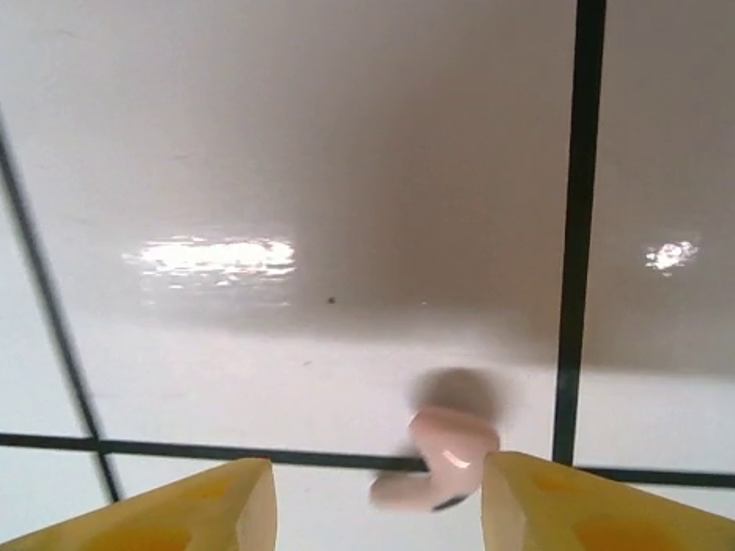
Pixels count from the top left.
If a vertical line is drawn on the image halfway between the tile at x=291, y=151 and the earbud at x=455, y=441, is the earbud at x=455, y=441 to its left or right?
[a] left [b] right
[b] right

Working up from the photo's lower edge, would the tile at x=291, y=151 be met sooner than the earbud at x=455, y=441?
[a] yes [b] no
[b] no

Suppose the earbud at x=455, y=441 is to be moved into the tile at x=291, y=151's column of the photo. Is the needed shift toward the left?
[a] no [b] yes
[b] yes

